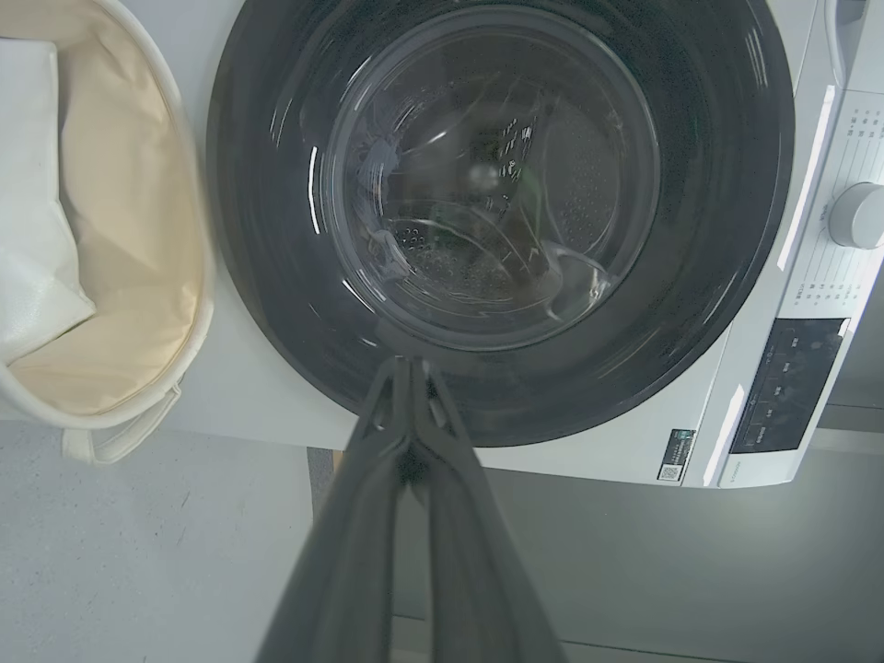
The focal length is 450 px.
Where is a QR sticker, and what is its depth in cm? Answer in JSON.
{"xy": [673, 457], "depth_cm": 49.8}
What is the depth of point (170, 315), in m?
0.47
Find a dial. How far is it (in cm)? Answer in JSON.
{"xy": [865, 215], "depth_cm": 36.5}
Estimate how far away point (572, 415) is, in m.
0.46
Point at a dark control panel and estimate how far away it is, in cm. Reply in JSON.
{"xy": [787, 381], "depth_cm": 45.0}
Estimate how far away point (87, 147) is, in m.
0.41
